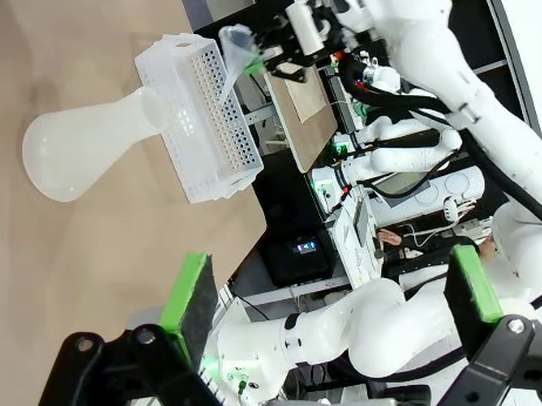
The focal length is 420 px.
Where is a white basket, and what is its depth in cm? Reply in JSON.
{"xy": [208, 140], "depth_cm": 82.7}
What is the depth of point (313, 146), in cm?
208.0
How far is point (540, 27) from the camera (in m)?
3.87
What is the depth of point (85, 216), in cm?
44.4
